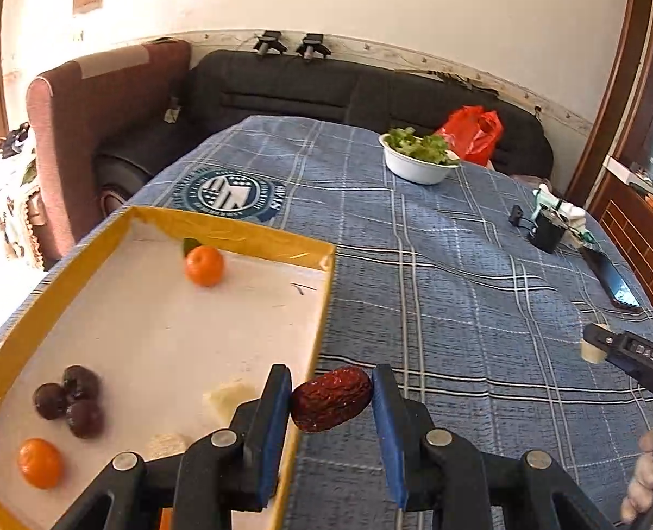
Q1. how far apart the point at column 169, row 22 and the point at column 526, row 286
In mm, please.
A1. Approx. 2136 mm

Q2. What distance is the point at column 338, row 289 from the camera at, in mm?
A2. Approx. 328 mm

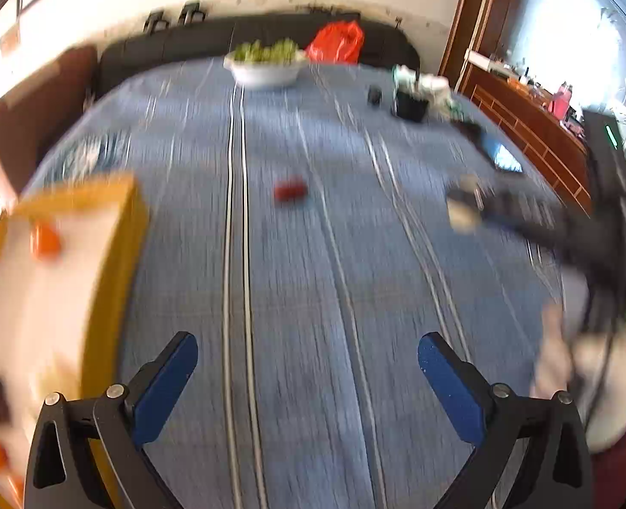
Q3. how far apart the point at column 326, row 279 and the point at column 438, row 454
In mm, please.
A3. Approx. 149 mm

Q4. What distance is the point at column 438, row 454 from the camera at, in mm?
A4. Approx. 118 mm

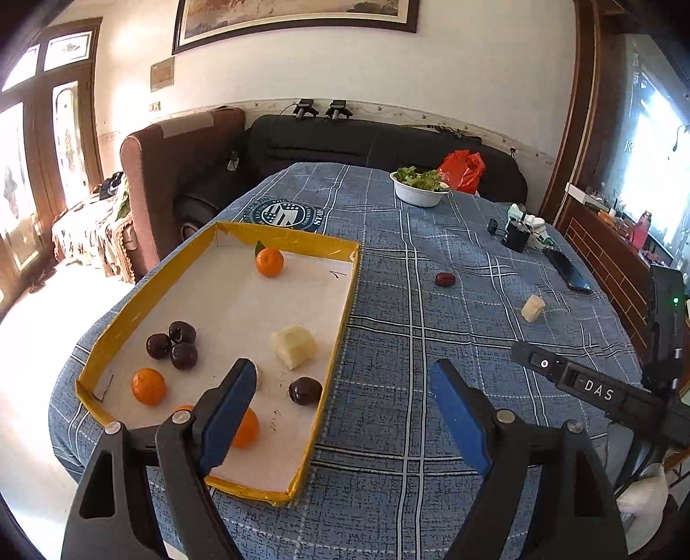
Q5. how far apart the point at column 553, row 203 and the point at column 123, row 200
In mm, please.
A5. Approx. 2867 mm

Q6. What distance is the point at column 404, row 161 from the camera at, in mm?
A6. Approx. 1407 mm

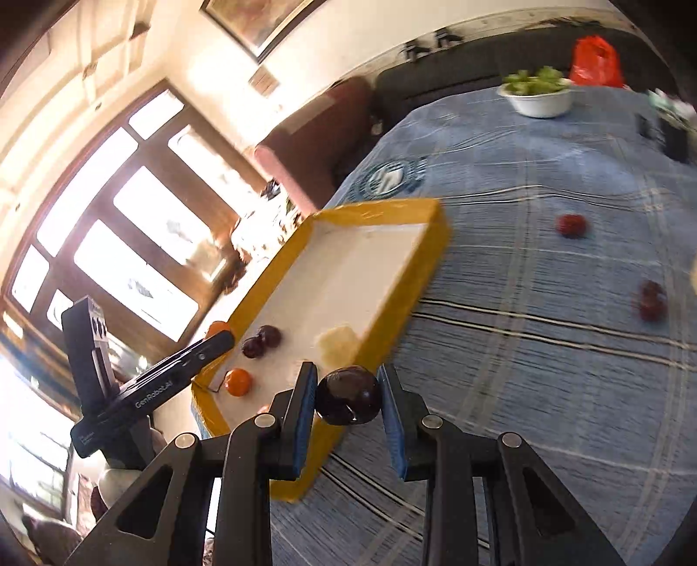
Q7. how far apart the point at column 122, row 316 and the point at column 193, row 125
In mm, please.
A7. Approx. 2402 mm

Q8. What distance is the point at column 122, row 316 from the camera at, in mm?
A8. Approx. 2226 mm

